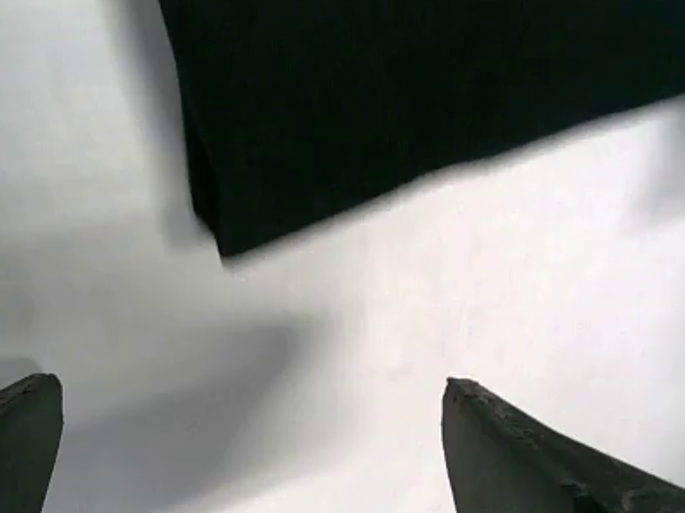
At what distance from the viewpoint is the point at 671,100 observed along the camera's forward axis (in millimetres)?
242

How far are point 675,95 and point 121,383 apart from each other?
0.200m

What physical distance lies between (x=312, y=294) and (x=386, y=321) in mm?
31

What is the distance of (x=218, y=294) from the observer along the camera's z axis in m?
0.170

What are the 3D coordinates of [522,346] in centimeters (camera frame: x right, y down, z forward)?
(6.4, 3.3, 25.3)

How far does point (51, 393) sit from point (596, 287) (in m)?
0.202

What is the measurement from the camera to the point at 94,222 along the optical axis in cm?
14.5

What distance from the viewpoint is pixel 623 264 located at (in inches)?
10.56

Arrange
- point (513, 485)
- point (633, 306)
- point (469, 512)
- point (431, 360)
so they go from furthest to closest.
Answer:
point (633, 306) > point (431, 360) > point (469, 512) > point (513, 485)

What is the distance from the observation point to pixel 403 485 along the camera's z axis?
0.814 feet

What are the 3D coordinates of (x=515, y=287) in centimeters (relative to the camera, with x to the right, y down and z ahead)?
(5.7, 1.1, 23.7)

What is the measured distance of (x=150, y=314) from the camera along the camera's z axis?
161mm

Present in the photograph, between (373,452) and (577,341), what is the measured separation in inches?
3.78

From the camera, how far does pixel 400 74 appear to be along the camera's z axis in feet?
0.574

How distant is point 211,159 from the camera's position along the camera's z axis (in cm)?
15.5

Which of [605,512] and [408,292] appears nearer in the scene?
[605,512]

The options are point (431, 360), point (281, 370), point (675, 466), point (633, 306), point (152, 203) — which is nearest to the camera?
point (152, 203)

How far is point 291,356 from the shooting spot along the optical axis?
0.192m

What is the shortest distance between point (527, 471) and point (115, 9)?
11.0 cm

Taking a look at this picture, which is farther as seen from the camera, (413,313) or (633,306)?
(633,306)

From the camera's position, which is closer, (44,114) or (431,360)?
(44,114)

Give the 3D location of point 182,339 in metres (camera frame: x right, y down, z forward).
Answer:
(-0.041, 0.021, 0.169)

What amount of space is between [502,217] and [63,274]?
0.133 metres
